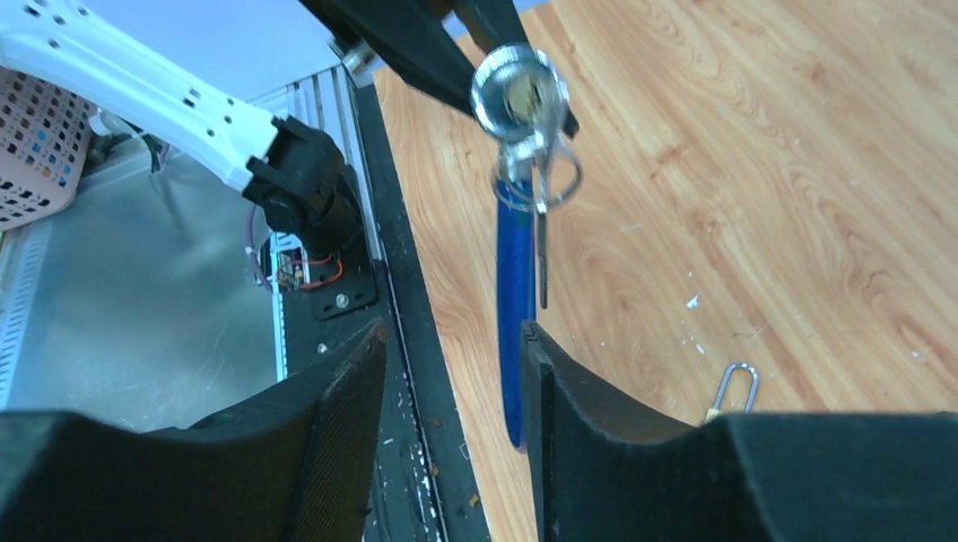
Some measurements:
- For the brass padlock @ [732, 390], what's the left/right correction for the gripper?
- The lateral shift required before the jaws line up with the brass padlock @ [732, 390] is 21.0cm to the right.
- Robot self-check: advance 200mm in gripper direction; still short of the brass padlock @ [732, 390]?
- No
